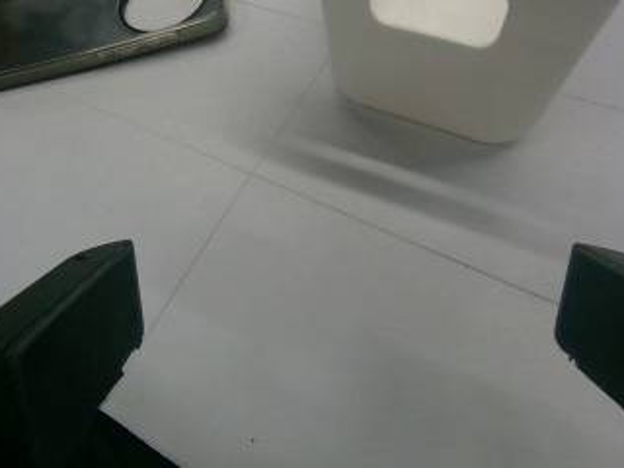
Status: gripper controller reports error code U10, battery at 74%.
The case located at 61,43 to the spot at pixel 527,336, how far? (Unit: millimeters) roughly 271 millimetres
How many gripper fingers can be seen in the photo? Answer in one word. Two
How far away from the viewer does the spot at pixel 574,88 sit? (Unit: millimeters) Roughly 189 millimetres from the viewpoint.
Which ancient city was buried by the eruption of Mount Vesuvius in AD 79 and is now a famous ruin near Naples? Pompeii
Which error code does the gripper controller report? Error code U10
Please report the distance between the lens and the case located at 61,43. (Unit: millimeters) Estimated at 233 millimetres.
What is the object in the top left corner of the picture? It looks like a dark phone case with a rounded opening.
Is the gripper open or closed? It is open.
